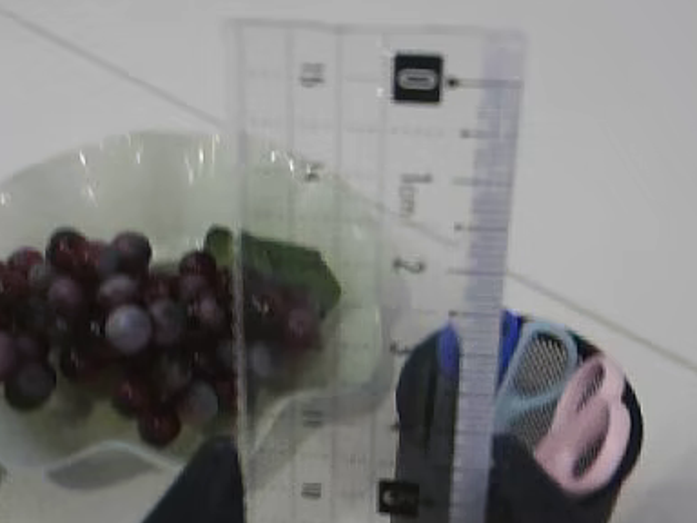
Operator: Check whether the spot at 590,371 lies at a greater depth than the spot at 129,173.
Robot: no
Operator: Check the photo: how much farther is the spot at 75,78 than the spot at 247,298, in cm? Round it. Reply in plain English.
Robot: The depth gap between the spot at 247,298 and the farther spot at 75,78 is 54 cm.
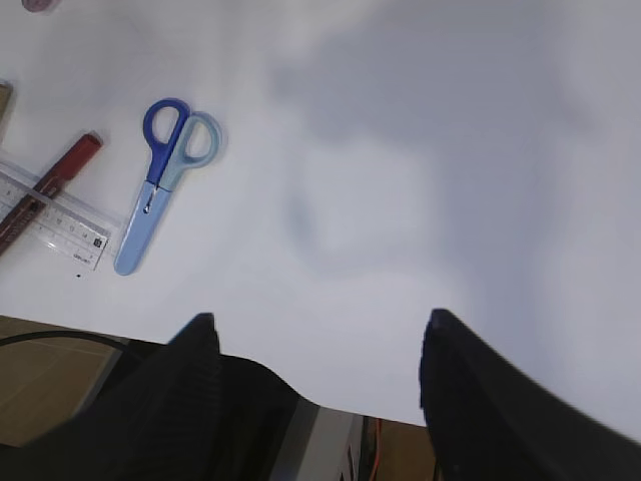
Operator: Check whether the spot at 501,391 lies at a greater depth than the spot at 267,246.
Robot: no
